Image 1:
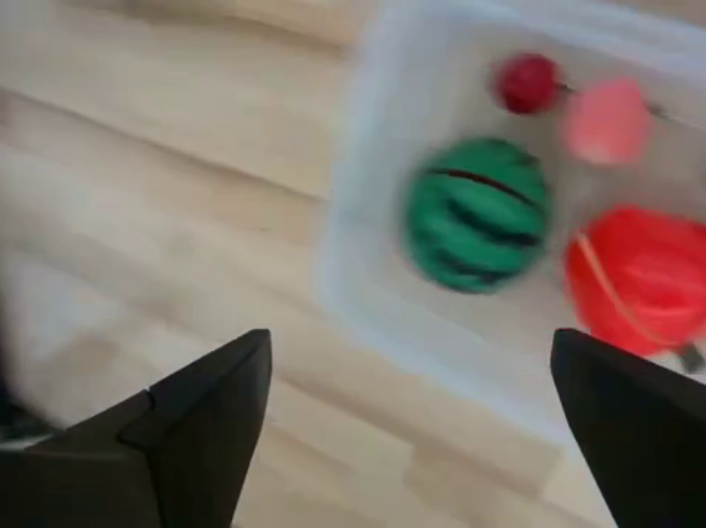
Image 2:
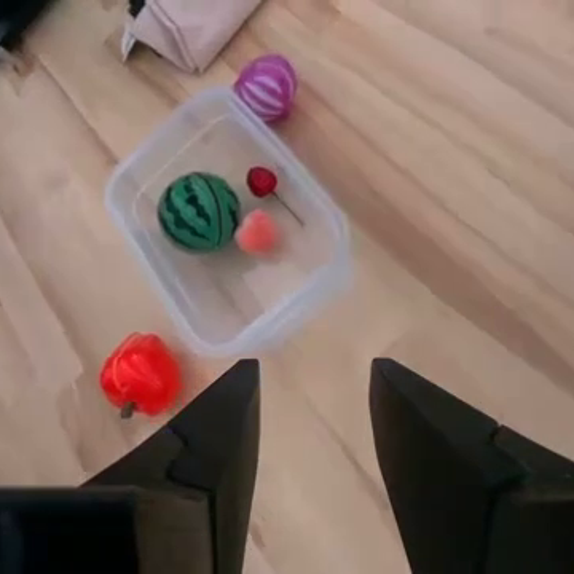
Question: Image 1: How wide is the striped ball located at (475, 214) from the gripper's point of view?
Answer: Approx. 52 millimetres

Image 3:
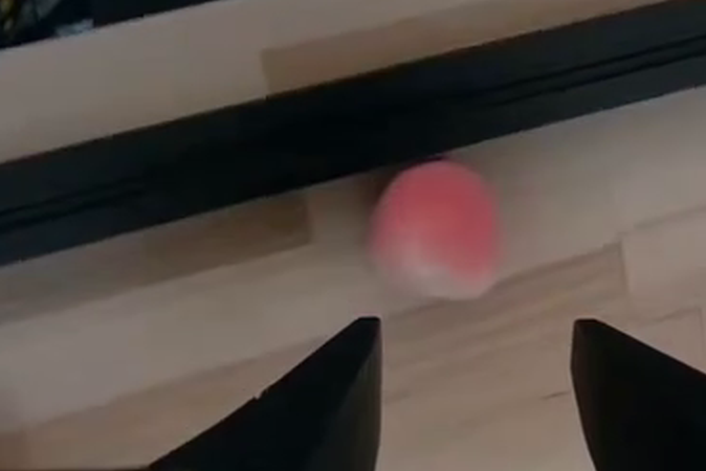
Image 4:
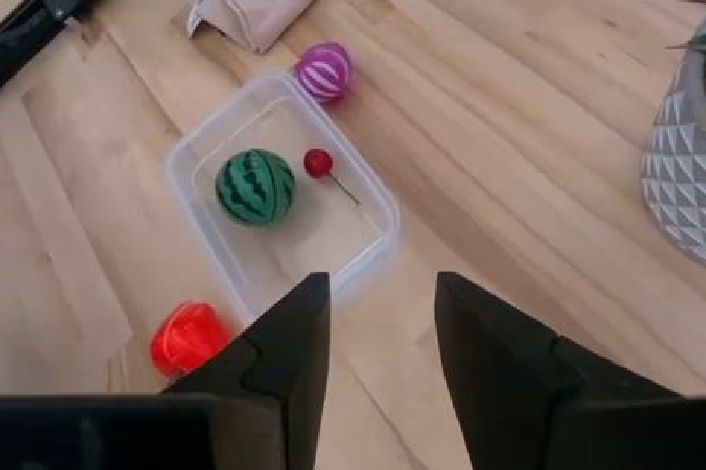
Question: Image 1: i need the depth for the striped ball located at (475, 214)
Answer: Approx. 166 millimetres

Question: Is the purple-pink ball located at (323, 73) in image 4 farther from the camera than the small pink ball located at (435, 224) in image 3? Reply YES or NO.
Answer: YES

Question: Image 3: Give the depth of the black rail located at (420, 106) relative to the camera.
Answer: Approx. 131 millimetres

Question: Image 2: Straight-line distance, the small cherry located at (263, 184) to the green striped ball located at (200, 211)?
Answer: Approx. 62 millimetres

